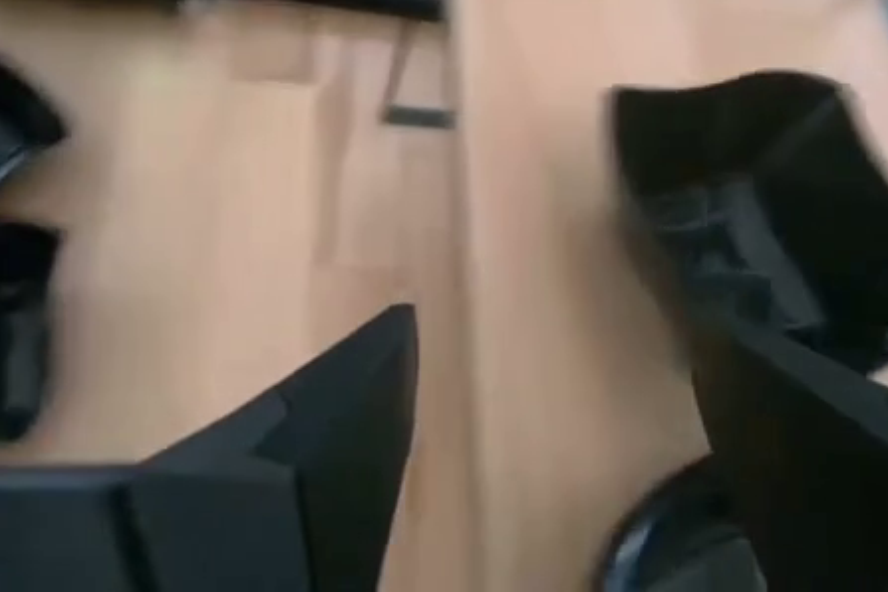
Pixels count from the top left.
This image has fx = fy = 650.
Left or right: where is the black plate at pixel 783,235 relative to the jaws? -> The black plate at pixel 783,235? right.
